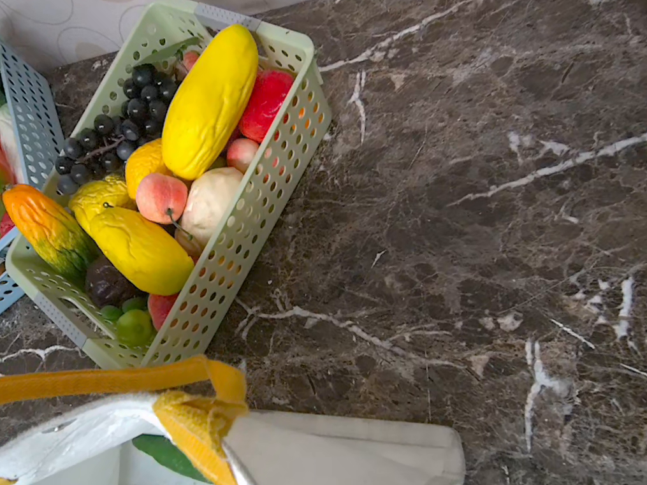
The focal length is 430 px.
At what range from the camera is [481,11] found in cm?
40.4

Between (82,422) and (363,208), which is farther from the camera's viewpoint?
(363,208)

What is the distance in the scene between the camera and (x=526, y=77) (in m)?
0.372

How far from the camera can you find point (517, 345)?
31.3cm

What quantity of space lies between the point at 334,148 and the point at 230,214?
13.1cm

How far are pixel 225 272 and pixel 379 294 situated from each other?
13.2 centimetres

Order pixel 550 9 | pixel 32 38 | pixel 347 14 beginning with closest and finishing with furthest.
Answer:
pixel 550 9, pixel 347 14, pixel 32 38

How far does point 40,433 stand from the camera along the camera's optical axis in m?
0.164

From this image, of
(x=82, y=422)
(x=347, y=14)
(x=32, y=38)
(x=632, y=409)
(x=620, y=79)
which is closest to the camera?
(x=82, y=422)

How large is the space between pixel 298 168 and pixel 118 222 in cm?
16.3

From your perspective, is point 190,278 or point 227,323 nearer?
point 190,278

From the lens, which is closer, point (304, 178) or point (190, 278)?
point (190, 278)

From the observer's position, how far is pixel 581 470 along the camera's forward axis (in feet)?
0.913

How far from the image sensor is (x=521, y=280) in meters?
0.326

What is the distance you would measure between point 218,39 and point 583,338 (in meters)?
0.340

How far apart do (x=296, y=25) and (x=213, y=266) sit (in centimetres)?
26.9

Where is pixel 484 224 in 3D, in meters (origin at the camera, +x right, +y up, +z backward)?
(0.124, 0.012, -0.346)

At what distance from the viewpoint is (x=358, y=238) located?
1.238 ft

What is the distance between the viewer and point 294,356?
36.4cm

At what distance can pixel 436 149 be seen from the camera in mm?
379

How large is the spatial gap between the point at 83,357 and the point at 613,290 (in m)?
0.488

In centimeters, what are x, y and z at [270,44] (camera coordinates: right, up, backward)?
(-4.6, 15.4, -37.4)

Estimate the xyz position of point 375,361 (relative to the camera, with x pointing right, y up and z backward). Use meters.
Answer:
(0.040, -0.091, -0.341)
